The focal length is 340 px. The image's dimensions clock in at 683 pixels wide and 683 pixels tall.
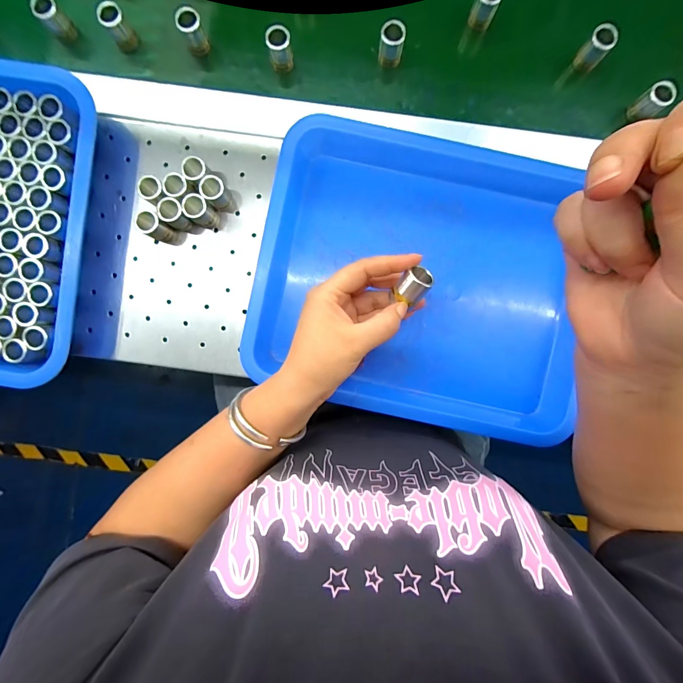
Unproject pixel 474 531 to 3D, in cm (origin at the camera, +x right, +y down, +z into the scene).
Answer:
(8.5, 12.1, 21.7)

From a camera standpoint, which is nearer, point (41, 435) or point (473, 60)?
point (473, 60)

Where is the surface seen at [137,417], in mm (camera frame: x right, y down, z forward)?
(-648, 242, 1079)

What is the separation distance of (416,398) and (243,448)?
17.4 centimetres

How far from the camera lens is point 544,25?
14.40 inches

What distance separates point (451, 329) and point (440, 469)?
14.1 cm

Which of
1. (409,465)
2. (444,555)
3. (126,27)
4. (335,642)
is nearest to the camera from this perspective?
(335,642)

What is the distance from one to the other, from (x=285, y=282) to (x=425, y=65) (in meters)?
0.270

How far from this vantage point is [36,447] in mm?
1019

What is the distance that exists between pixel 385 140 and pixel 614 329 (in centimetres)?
24.7

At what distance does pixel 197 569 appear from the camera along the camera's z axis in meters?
0.202

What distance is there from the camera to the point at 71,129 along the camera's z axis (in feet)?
1.036

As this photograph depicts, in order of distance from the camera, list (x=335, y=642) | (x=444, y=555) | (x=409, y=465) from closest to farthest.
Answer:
(x=335, y=642) → (x=444, y=555) → (x=409, y=465)

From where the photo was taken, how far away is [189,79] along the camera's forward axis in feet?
1.155

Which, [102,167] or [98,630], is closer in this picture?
[98,630]

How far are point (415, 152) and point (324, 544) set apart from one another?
322 millimetres

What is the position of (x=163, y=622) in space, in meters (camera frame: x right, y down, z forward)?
(-0.092, 0.145, 0.175)

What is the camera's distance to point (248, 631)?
0.549 feet

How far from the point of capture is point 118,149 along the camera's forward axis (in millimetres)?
346

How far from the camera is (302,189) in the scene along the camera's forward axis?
13.05 inches

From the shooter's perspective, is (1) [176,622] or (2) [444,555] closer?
(1) [176,622]

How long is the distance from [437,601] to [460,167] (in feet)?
1.061

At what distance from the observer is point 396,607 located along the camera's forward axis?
0.590 feet
